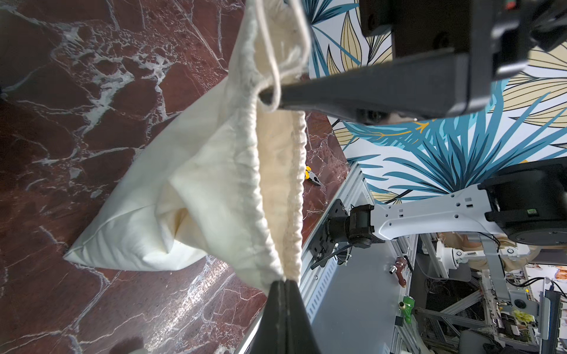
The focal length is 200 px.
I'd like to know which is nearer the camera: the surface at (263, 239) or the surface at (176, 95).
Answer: the surface at (263, 239)
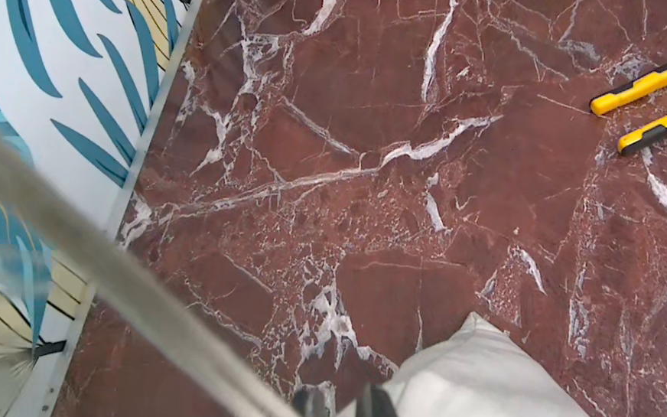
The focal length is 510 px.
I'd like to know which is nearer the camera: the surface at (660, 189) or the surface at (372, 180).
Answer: the surface at (660, 189)
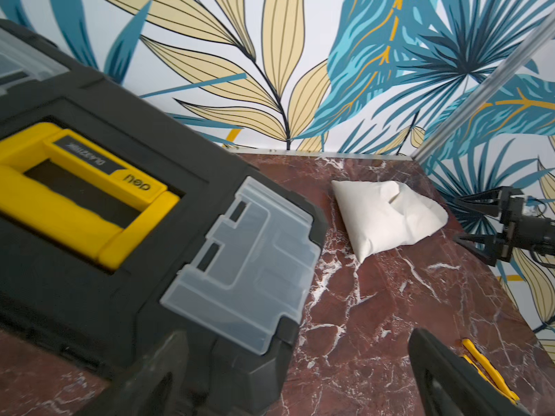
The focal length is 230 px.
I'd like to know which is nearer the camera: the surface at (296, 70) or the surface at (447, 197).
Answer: the surface at (296, 70)
